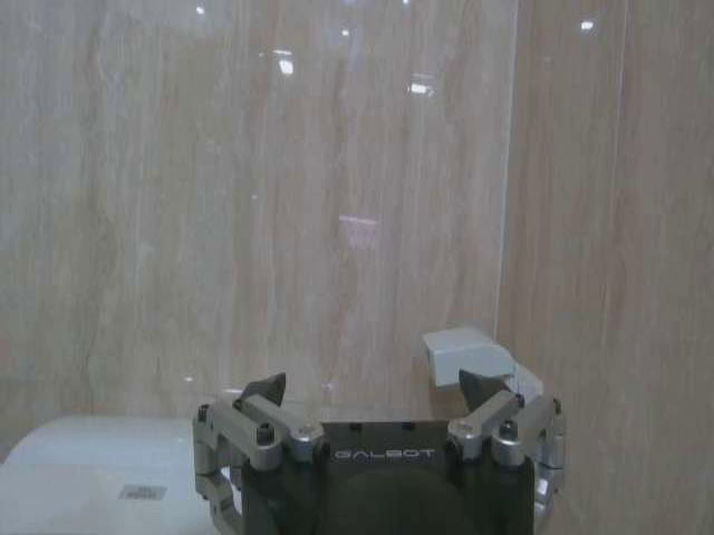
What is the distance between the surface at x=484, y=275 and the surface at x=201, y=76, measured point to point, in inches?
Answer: 20.4 inches
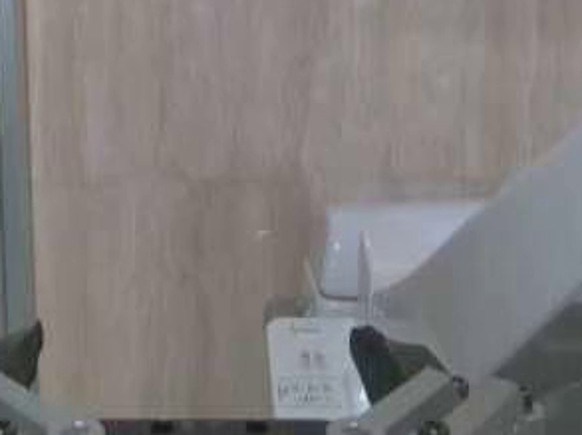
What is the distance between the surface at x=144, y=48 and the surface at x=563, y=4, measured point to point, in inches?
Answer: 19.9 inches
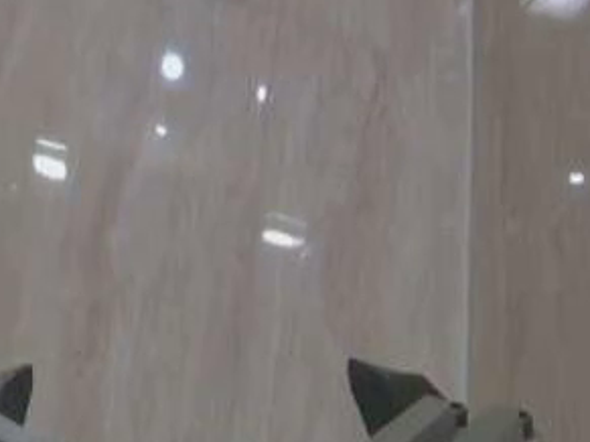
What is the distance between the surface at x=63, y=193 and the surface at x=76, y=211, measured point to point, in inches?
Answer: 0.7 inches
